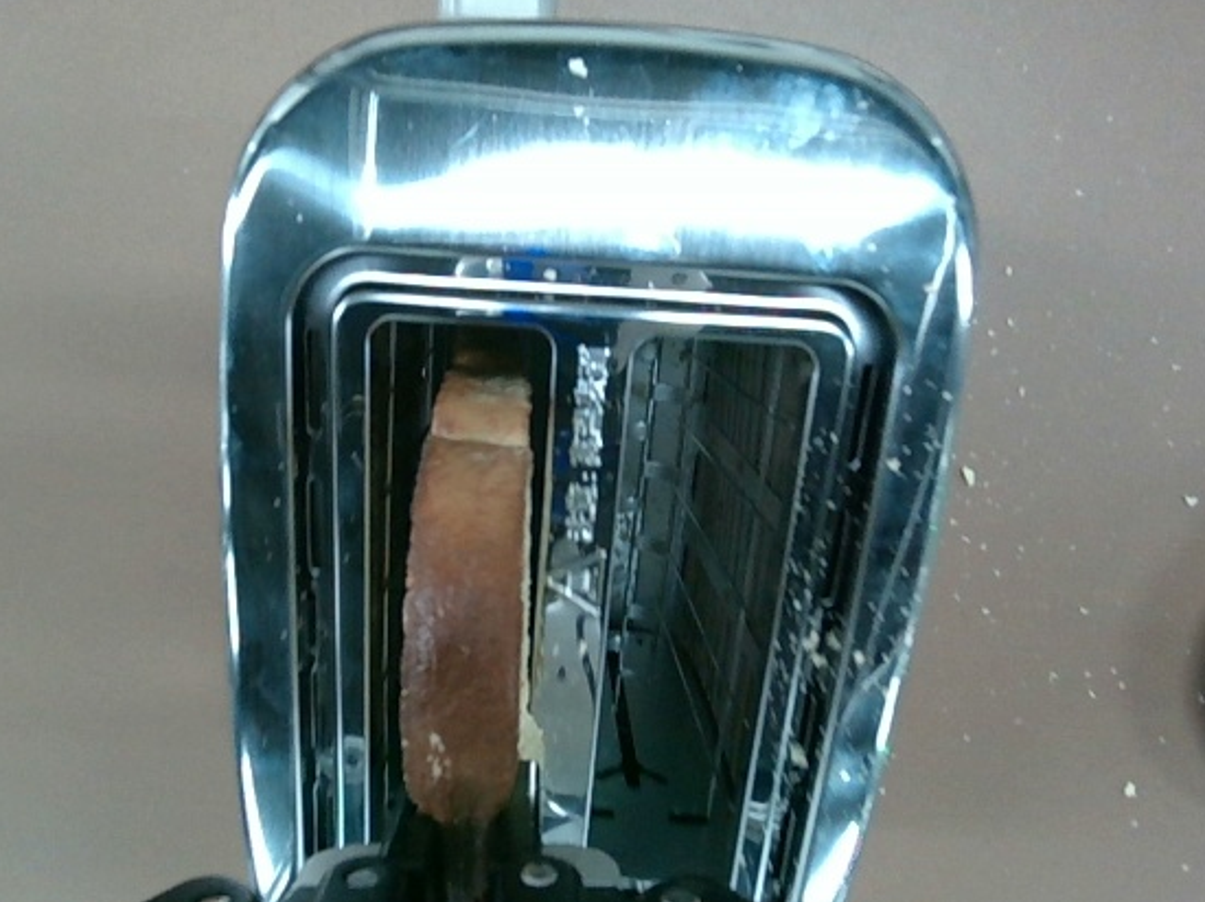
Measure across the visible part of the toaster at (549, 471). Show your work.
Real span: about 14.7 cm
Endpoints: (222, 453), (942, 493)
Span in pixels = sqrt((942 - 222)^2 + (493 - 453)^2) = 721 px
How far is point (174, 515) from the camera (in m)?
0.369
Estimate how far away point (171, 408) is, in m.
0.356
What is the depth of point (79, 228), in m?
0.335
